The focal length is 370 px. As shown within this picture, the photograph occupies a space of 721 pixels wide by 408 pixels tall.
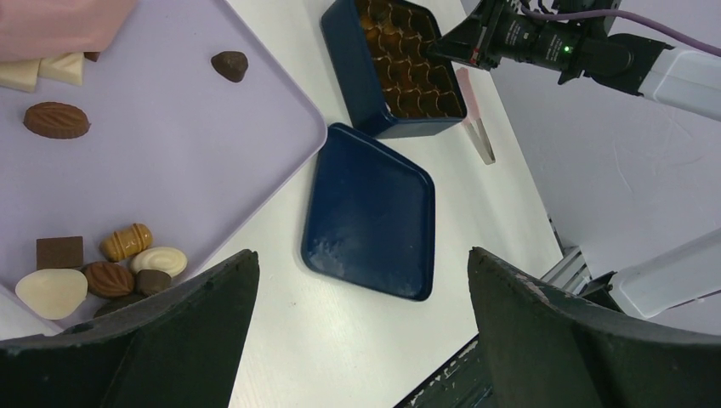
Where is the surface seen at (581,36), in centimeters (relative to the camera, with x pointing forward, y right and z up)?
(43.4, 25.6, 20.1)

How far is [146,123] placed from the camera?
12.15 inches

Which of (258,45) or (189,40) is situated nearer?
(189,40)

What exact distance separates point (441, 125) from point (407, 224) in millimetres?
156

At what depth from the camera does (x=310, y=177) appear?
1.329 ft

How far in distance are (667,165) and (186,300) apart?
84.9cm

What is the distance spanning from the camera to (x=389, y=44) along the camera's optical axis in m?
0.507

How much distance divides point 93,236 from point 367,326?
26.3 centimetres

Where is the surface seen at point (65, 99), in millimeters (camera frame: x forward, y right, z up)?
(276, -229, 81)

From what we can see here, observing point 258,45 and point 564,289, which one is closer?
point 258,45

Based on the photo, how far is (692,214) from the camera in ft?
2.188

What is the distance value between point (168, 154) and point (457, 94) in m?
0.397

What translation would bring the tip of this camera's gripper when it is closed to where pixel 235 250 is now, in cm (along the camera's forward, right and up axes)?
(18.0, -11.6, -2.2)

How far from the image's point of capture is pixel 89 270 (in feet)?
0.803

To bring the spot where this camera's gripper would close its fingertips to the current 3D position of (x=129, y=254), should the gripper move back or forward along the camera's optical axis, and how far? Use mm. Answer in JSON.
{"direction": "forward", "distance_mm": 117}

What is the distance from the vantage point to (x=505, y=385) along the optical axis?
10.6cm

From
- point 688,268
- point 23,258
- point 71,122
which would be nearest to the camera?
point 23,258

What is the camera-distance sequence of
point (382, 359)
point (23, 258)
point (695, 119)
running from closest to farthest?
1. point (23, 258)
2. point (382, 359)
3. point (695, 119)

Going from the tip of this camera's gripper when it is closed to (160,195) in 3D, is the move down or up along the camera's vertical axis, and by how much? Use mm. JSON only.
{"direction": "up", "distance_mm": 27}

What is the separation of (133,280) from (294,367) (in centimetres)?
15.6

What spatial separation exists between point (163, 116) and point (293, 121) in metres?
0.133

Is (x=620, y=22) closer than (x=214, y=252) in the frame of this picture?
No

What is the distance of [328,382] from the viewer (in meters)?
0.350

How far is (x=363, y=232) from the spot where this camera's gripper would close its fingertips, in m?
0.280

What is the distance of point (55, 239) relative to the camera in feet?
0.774

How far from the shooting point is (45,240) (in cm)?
23.3

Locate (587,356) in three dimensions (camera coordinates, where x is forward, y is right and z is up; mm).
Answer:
(67, 41, -28)
